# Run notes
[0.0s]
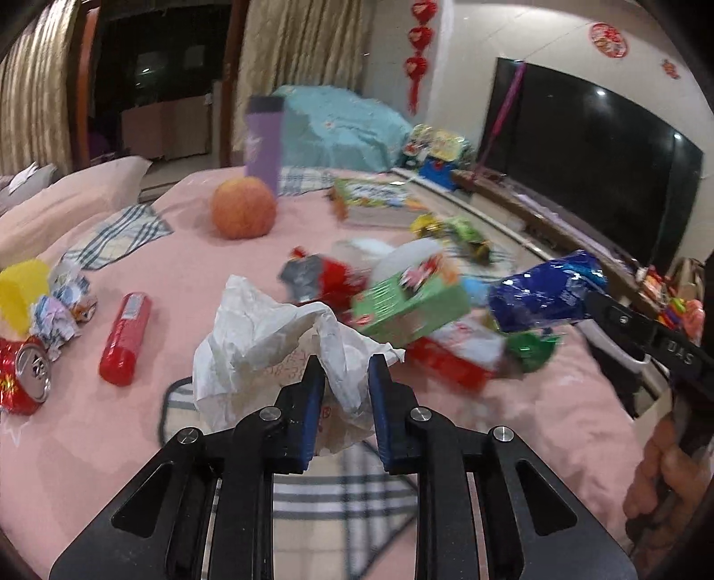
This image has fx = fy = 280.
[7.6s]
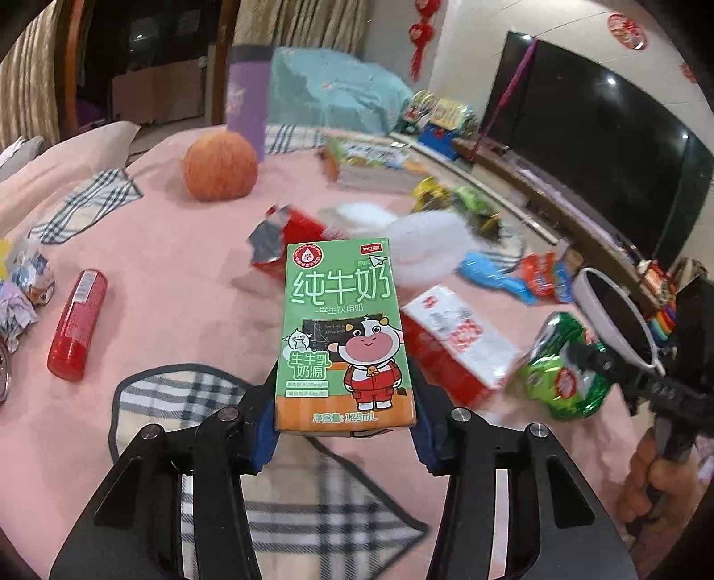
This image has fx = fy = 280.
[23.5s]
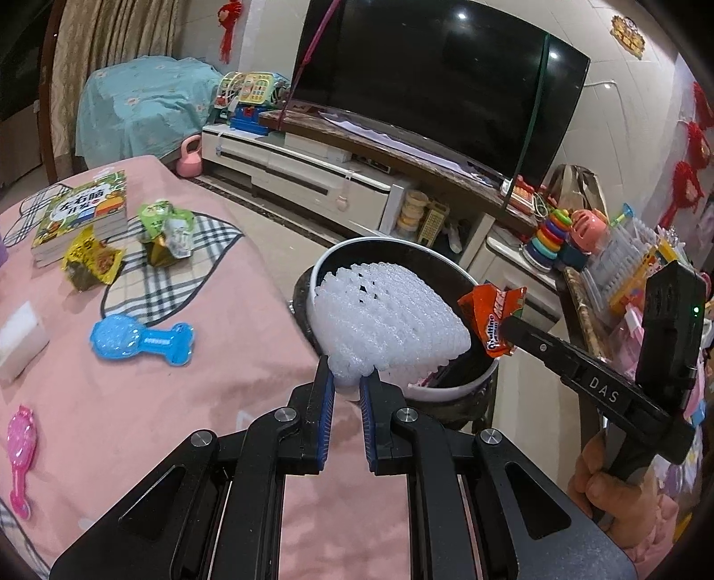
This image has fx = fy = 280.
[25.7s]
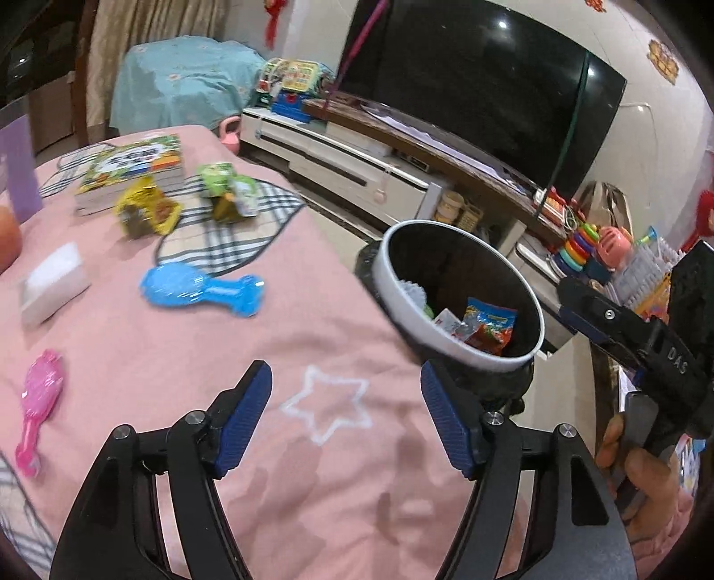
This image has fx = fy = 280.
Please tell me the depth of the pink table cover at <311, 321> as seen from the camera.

21.0 cm

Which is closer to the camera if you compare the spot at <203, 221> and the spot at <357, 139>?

the spot at <203, 221>

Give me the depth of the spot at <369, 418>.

17.0 cm

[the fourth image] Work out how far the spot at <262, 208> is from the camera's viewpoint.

29.8 cm

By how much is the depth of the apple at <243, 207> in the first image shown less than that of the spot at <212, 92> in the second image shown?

137.4 cm

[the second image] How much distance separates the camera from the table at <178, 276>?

19.8 cm

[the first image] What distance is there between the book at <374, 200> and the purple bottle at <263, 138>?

21.5 cm

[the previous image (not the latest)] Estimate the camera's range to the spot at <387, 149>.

92.0 cm

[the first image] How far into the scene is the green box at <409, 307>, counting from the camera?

17.0 cm

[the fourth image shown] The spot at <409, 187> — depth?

100.6 cm

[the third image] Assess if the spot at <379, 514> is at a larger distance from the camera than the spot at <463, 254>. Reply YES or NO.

NO

